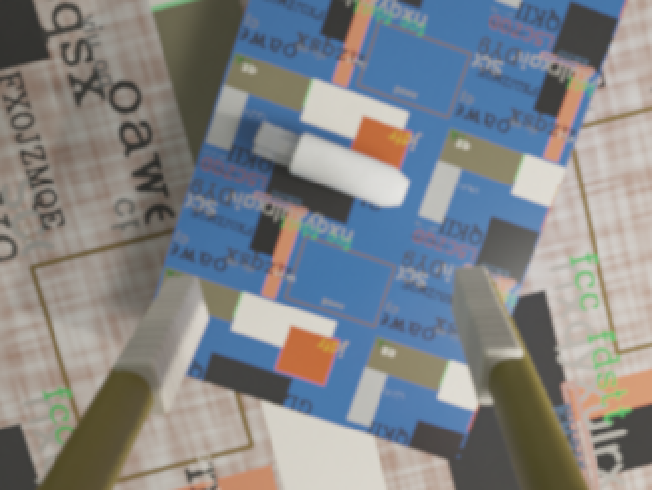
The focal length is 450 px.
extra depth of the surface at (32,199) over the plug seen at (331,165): 5 cm
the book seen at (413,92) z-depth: 16 cm
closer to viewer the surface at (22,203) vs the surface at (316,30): The surface at (316,30)
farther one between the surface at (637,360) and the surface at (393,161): The surface at (637,360)
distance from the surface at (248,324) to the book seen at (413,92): 11 cm
